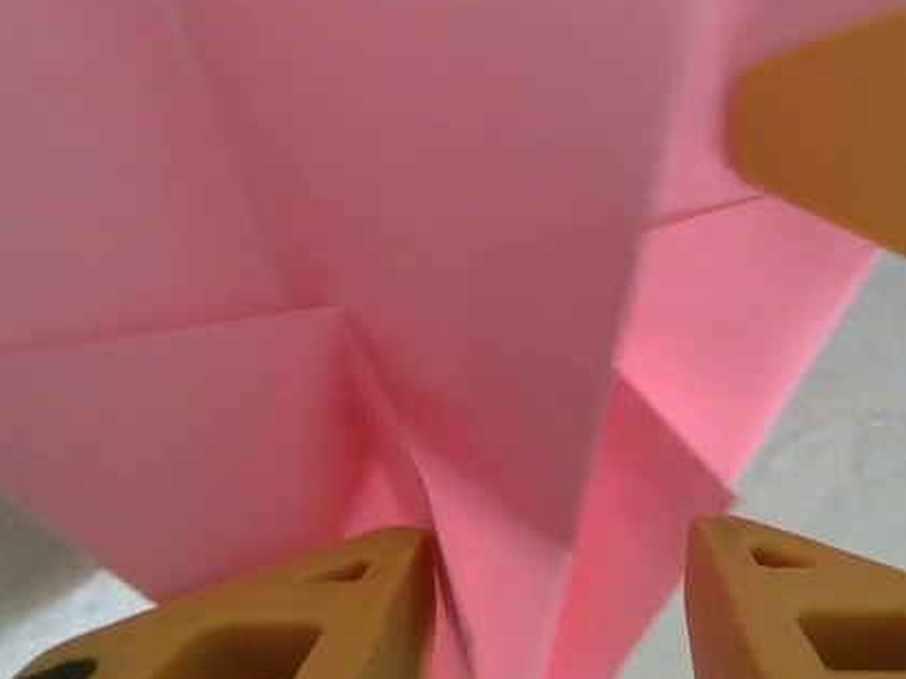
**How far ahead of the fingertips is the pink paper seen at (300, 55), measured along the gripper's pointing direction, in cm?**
2.8 cm from the fingertips.

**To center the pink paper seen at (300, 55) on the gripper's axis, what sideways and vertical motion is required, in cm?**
Shift 2.9 cm to the left and 4.9 cm up.

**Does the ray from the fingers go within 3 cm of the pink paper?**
nope

